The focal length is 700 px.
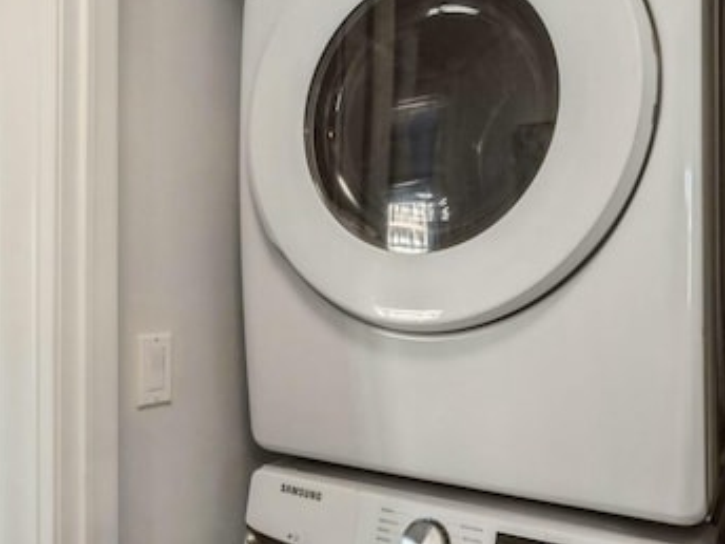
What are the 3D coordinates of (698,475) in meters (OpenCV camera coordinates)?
(0.33, 0.20, 0.70)

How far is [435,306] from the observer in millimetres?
815

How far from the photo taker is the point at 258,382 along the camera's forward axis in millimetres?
1008

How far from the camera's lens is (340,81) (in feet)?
3.06

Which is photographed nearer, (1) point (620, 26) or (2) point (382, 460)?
(1) point (620, 26)

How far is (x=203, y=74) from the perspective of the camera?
1.07m

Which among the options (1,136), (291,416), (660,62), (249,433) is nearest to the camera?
(660,62)

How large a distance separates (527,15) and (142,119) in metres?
0.54

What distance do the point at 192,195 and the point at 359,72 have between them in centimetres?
33

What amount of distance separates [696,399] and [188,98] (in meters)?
0.79

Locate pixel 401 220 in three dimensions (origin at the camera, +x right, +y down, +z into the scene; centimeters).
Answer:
(5, -7, 89)

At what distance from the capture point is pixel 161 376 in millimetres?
1013

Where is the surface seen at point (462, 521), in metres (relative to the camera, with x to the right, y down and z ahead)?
(0.11, 0.28, 0.83)

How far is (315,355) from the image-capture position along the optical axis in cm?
94

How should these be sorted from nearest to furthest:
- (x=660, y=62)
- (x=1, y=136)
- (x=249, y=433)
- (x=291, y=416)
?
(x=660, y=62), (x=1, y=136), (x=291, y=416), (x=249, y=433)

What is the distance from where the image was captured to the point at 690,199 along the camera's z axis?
68 centimetres

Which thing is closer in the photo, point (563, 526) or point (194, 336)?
point (563, 526)

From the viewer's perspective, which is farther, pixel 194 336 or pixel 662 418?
pixel 194 336

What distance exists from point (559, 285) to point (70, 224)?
1.84ft

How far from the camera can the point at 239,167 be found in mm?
1099

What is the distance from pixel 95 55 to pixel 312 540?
0.67 m

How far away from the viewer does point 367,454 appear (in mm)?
910

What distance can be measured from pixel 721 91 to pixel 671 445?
0.39 metres
